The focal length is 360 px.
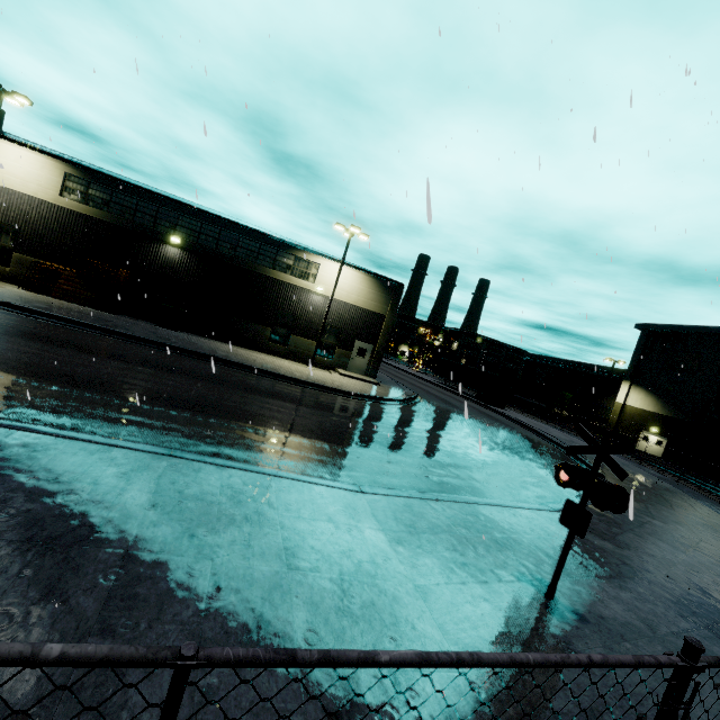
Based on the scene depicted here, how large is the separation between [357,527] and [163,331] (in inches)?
724

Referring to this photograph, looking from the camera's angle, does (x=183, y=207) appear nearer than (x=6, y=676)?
No

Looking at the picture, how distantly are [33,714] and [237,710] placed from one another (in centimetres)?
131

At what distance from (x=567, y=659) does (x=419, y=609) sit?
3.84 m

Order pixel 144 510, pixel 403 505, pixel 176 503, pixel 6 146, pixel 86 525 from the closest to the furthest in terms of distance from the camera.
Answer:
pixel 86 525
pixel 144 510
pixel 176 503
pixel 403 505
pixel 6 146

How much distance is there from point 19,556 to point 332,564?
130 inches

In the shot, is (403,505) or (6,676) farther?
(403,505)

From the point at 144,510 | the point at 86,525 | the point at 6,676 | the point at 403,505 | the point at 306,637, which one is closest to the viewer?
the point at 6,676

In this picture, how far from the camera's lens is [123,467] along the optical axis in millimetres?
5484

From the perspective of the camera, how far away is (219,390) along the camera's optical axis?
41.0ft

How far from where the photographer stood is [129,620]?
10.4 feet

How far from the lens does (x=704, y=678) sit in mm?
4906

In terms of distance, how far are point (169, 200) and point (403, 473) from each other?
23.0m

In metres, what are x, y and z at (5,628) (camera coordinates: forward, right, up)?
(2.79, -2.75, -2.08)

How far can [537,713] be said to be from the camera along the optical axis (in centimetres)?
355

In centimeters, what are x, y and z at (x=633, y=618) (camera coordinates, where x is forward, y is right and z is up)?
(588, 447, -421)

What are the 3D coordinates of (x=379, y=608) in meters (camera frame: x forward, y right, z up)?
(4.29, 0.23, -2.96)

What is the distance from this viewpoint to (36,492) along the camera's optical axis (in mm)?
4379

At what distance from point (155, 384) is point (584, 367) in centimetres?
7151

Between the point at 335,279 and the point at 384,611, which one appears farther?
the point at 335,279

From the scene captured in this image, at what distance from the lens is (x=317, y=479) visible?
284 inches

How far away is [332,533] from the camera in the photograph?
18.1ft

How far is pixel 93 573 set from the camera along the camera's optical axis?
3.51 m
